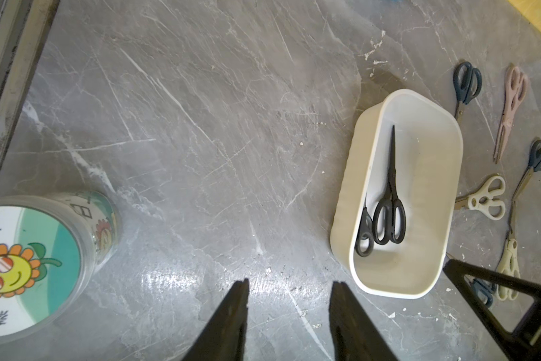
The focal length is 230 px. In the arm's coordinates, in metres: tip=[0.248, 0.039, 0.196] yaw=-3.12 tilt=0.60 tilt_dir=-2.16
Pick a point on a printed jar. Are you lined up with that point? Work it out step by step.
Printed jar: pixel (20, 261)
Where the gripper would land if lowered straight down: (228, 212)
Offset right in the picture ≈ -0.137 m
Offset up in the picture ≈ -0.004 m
Picture right, in the arm's axes = (cos(yaw), sin(yaw)) = (cos(-3.12), sin(-3.12)) = (-1.000, -0.022)
Picture up, in the arm's axes = (-sin(yaw), cos(yaw)) = (0.022, -1.000)
Move = offset right · picture right + offset up · picture up = -0.137 · (-1.000, -0.022) + (-0.004) · (0.022, -1.000) = (0.137, 0.007) m
New position = tip + move = (0.248, 0.039) + (0.137, 0.007) = (0.385, 0.046) m
Length of the move = √(0.137² + 0.007²) = 0.137 m
Lined up (within 0.02 m)? 0.137 ≥ 0.02, so no
